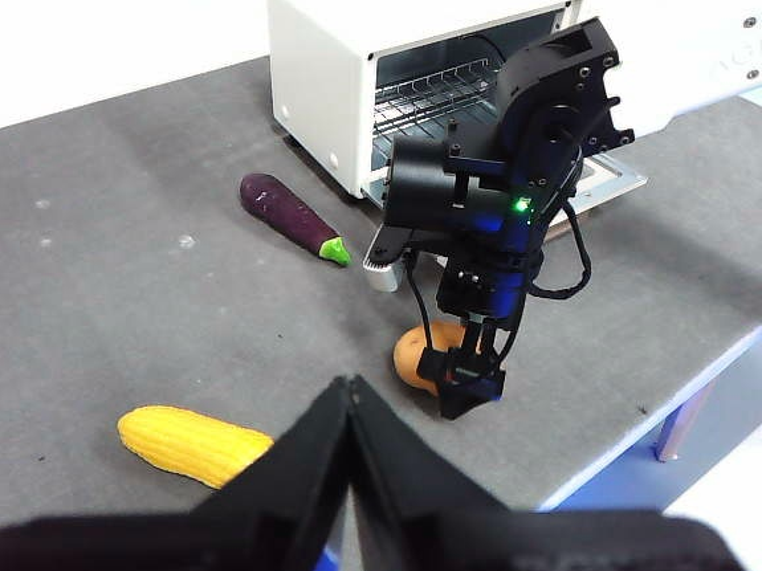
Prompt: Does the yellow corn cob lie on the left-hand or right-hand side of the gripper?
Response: It's left for the yellow corn cob.

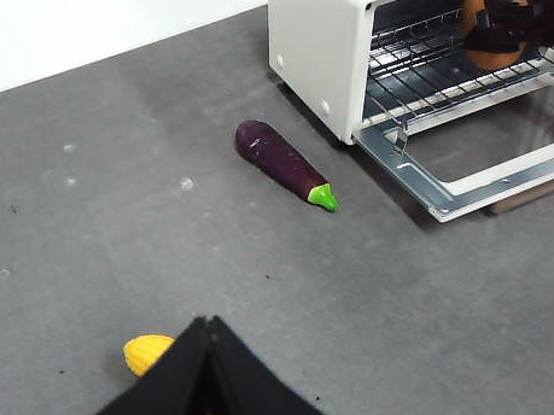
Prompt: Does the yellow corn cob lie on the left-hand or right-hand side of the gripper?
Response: It's left for the yellow corn cob.

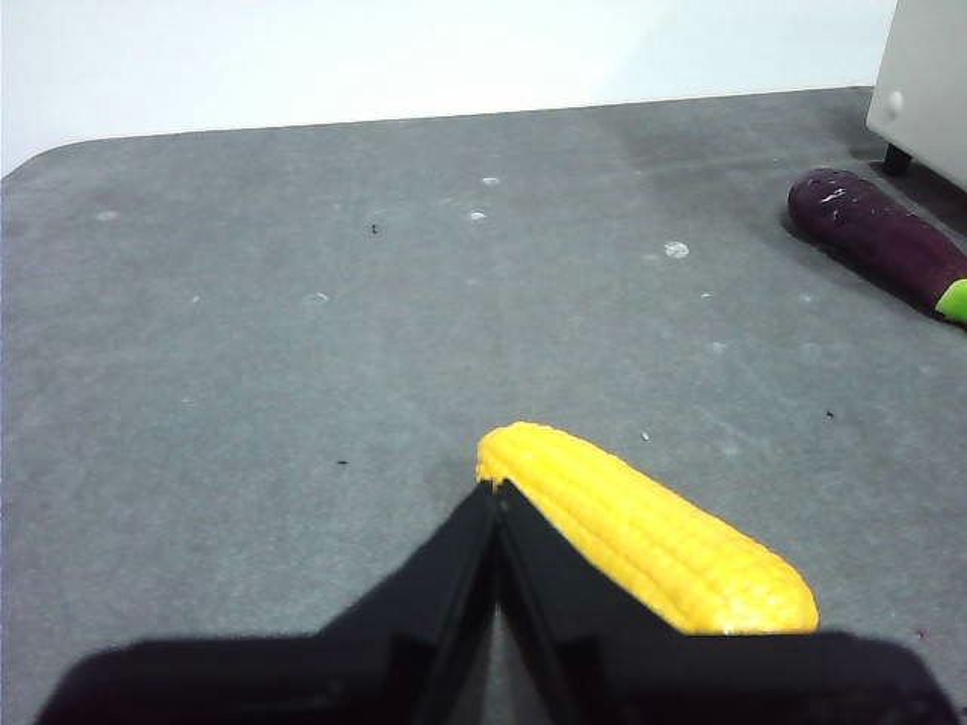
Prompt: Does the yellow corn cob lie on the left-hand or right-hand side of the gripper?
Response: It's right for the yellow corn cob.

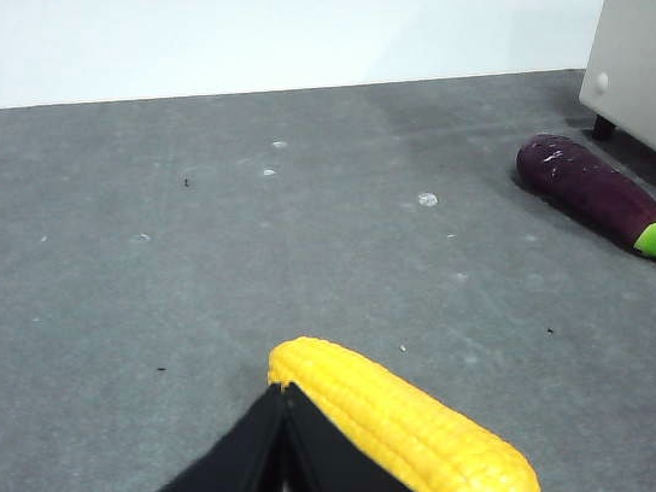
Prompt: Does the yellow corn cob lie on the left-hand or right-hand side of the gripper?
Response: It's right for the yellow corn cob.

